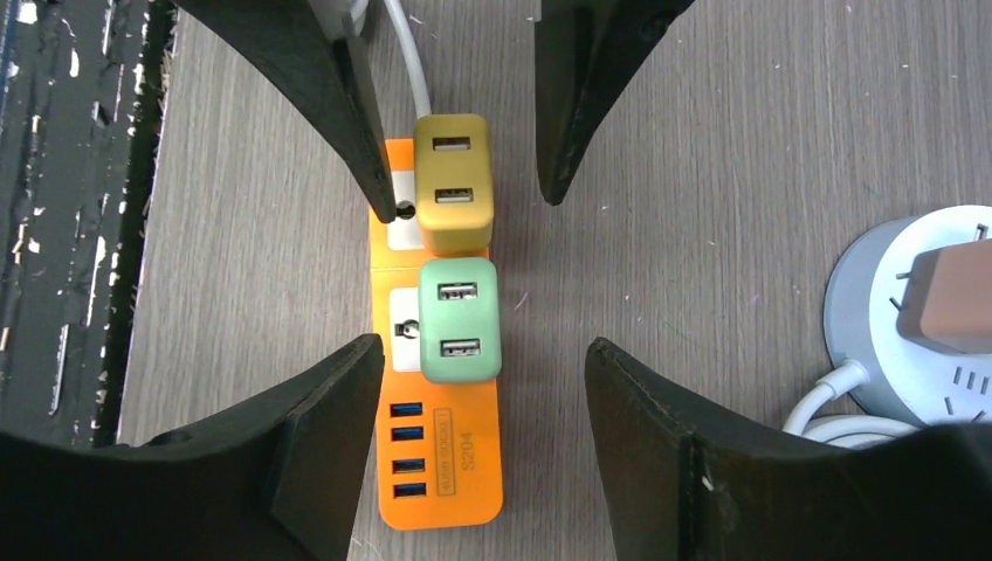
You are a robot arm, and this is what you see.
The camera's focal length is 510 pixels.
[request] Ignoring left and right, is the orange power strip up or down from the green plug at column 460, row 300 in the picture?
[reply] down
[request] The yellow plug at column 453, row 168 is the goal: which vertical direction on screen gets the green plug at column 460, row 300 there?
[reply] up
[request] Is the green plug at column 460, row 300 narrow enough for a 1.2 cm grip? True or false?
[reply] false
